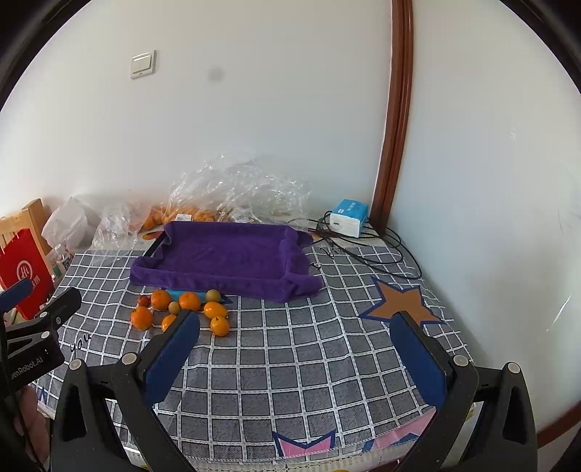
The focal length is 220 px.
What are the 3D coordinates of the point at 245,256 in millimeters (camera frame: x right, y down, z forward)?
(-112, 22, 500)

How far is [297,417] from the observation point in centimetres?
23.1

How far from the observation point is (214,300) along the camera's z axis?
37.6cm

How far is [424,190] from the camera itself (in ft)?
1.757

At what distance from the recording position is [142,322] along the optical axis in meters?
0.293

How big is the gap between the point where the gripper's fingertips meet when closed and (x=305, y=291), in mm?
275

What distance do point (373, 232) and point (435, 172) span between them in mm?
268

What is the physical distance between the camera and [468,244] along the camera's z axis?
1.276 ft

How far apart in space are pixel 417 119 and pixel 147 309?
2.644ft

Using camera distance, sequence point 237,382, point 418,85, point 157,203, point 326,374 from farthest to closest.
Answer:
1. point 157,203
2. point 418,85
3. point 326,374
4. point 237,382

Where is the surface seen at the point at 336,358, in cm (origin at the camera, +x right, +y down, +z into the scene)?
(6.2, 16.6, 30.2)

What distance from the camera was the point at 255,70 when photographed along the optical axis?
0.484 meters

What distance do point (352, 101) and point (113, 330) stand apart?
0.833 metres

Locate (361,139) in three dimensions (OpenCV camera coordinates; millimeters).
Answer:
(215, -346, 643)

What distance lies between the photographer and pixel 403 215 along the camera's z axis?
651mm

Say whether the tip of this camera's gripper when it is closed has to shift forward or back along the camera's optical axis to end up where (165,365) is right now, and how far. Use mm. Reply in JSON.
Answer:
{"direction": "back", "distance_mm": 62}

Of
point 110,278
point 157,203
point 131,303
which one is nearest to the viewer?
point 131,303

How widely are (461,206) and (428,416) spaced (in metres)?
0.434

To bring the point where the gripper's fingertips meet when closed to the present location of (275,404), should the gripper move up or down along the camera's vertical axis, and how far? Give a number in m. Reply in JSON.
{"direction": "down", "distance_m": 0.173}

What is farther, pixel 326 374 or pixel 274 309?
pixel 274 309

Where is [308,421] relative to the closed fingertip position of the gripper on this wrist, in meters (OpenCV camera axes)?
(0.017, 0.190, 0.097)

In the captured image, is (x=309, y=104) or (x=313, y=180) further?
(x=313, y=180)

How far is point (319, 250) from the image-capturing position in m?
0.543

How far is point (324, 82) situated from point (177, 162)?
0.508m

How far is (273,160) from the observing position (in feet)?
2.113

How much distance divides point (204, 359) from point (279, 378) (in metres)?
0.113

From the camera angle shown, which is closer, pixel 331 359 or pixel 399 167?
pixel 331 359
